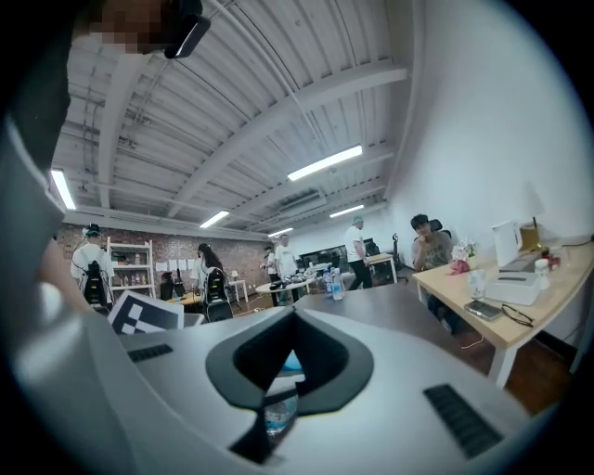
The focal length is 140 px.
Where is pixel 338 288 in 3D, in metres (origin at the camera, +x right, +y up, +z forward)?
(0.286, -0.368, 0.910)

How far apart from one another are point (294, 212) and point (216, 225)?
2.720 meters

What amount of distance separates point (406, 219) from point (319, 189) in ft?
8.526

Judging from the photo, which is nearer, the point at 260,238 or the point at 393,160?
the point at 393,160

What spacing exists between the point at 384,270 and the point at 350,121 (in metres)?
3.963

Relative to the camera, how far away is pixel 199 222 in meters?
4.283

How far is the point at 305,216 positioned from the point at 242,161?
294.2 centimetres

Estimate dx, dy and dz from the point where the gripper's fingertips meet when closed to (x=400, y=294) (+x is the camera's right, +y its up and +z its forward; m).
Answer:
(0.615, -0.292, 0.568)

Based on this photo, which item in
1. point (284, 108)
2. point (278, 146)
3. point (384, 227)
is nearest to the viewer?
point (284, 108)

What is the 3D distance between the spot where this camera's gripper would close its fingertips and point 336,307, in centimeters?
82.4

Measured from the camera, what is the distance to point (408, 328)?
356 millimetres

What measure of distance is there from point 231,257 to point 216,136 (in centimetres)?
423.1

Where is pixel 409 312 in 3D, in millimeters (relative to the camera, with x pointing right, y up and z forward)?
(484, -328, 458)

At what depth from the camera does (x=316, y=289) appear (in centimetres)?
467.0

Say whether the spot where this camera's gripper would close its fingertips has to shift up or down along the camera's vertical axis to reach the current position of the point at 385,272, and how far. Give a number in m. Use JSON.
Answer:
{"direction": "down", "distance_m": 1.058}

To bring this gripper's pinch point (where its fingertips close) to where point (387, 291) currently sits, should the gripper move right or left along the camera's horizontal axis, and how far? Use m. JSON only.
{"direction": "right", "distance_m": 0.607}

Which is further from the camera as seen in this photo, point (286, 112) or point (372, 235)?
point (372, 235)

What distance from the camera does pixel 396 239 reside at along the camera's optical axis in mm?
3139

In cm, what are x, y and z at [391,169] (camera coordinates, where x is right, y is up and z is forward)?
(242.2, 171.2, 299.4)

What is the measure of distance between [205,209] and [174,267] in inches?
80.76

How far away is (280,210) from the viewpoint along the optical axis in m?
4.492

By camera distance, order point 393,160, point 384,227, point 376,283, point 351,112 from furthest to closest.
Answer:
1. point 384,227
2. point 376,283
3. point 393,160
4. point 351,112

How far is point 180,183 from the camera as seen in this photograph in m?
2.373

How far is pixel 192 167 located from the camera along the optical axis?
2103 millimetres

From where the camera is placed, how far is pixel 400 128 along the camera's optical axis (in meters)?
1.727

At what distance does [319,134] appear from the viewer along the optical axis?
7.006 ft

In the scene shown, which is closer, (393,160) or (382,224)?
(393,160)
